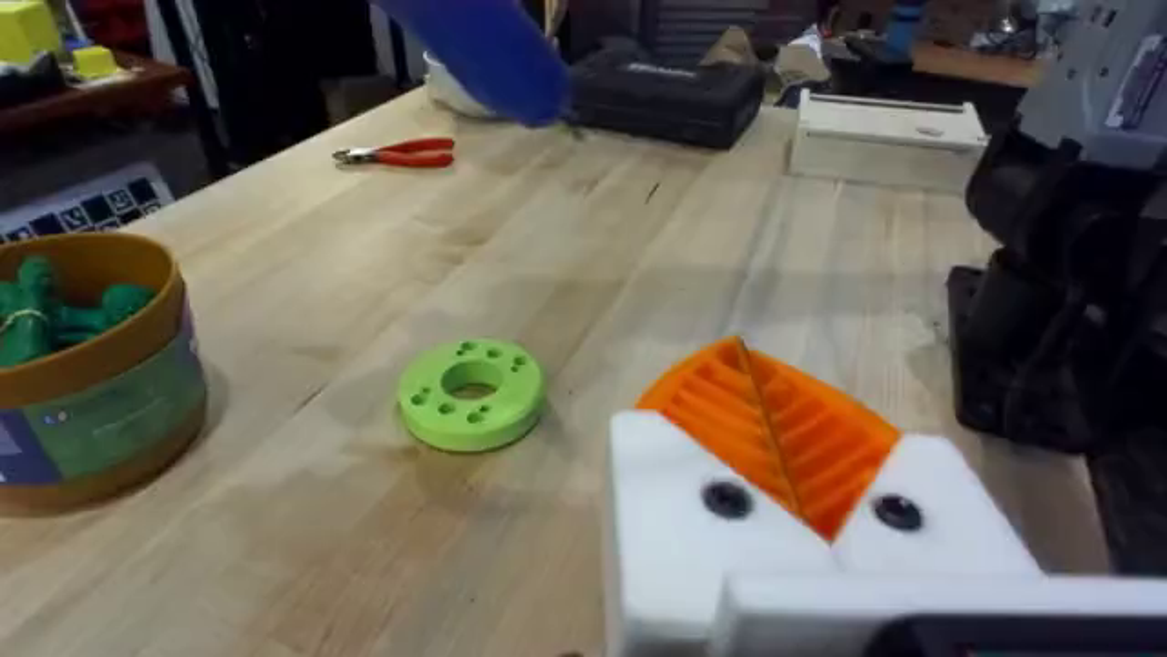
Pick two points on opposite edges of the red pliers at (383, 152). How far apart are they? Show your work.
Real size ≈ 12.8 cm
Edge pixels: (336, 152), (451, 152)
Apparent size = 451 - 336 = 115 px
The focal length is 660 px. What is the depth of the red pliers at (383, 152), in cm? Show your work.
Distance from the camera = focal length × real size / apparent size = 660 × 12.8 / 115 = 73.5 cm
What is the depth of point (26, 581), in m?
0.316
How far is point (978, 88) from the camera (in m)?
1.497
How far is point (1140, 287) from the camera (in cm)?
34.7
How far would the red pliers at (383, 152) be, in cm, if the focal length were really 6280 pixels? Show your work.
Distance from the camera = focal length × real size / apparent size = 6280 × 12.8 / 115 = 699.0 cm
